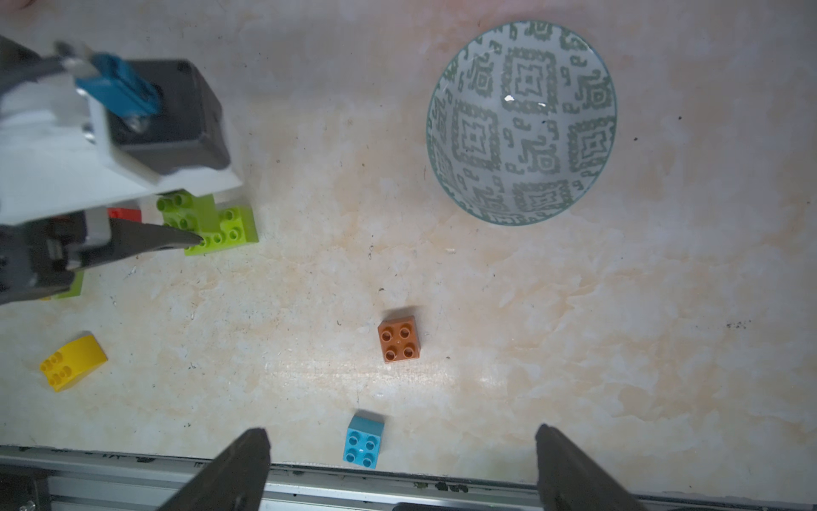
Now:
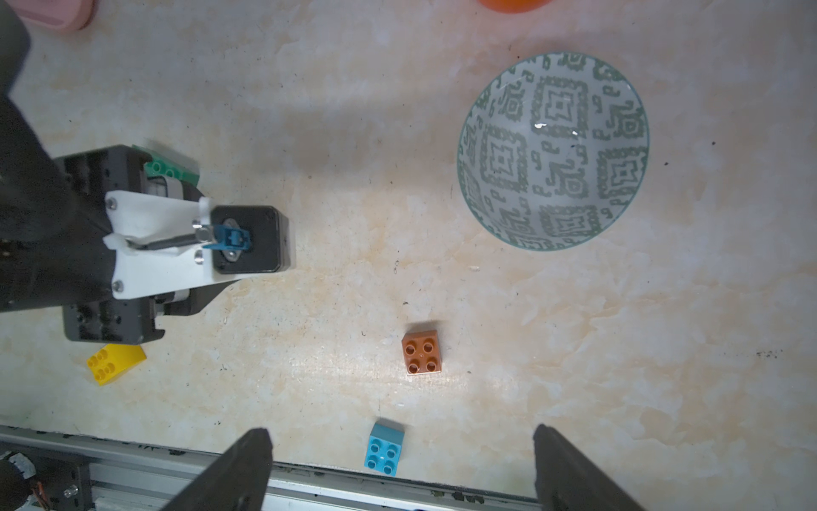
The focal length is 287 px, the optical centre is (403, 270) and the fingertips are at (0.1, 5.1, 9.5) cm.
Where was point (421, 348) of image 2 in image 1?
[397, 334]
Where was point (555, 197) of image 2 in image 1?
[528, 174]
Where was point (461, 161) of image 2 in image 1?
[430, 135]
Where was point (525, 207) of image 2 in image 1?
[499, 185]
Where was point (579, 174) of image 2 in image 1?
[551, 150]
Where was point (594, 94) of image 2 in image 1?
[562, 66]
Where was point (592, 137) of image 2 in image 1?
[562, 112]
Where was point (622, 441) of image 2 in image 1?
[601, 420]
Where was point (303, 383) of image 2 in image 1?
[277, 378]
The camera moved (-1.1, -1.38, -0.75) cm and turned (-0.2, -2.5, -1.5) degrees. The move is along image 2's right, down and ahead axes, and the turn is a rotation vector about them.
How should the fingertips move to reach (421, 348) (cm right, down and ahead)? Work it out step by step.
Same point in image 1: (397, 334)
Lens distortion: small, but non-square pixels can throw off triangulation
Estimated depth ≈ 25.4 cm
Right of the camera ≈ 1.6 cm
Down from the camera ≈ 6.4 cm
Offset = (right, down, depth) − fingertips = (1.6, 6.4, 25.4) − (0.1, 5.1, 9.5) = (1.5, 1.3, 15.9) cm
Between the fingers? no
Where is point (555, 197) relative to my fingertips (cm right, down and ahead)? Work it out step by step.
Same point in image 1: (528, 174)
Lens distortion: small, but non-square pixels can throw off triangulation
Estimated depth ≈ 22.3 cm
Right of the camera ≈ 11.9 cm
Down from the camera ≈ -5.3 cm
Offset = (right, down, depth) − fingertips = (11.9, -5.3, 22.3) − (0.1, 5.1, 9.5) = (11.8, -10.4, 12.8) cm
Between the fingers? no
